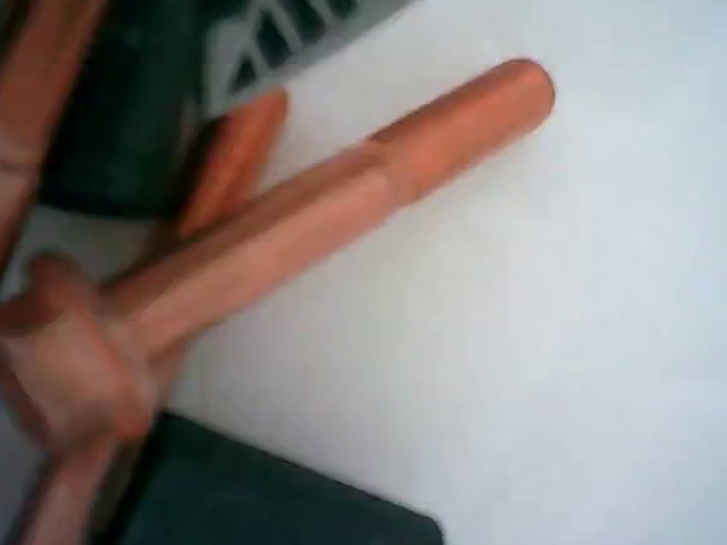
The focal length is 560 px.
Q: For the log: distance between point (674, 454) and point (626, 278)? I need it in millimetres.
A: 49 mm.
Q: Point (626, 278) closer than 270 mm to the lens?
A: Yes.
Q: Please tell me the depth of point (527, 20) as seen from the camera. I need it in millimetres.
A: 153 mm.
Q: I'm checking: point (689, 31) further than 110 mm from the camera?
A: Yes.
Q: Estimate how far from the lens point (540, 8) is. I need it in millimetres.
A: 152 mm.
